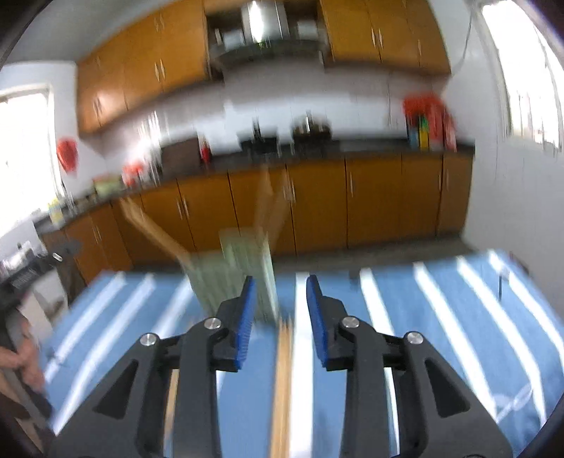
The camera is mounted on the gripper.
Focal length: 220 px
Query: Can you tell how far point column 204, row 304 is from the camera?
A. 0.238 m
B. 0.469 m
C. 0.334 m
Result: C. 0.334 m
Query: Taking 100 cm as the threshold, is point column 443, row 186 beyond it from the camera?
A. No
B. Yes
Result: B. Yes
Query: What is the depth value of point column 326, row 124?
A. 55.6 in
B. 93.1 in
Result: A. 55.6 in
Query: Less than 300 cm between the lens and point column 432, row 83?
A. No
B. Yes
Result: B. Yes
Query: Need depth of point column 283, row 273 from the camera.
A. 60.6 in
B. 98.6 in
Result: A. 60.6 in
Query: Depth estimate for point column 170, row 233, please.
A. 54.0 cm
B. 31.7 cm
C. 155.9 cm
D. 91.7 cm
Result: C. 155.9 cm
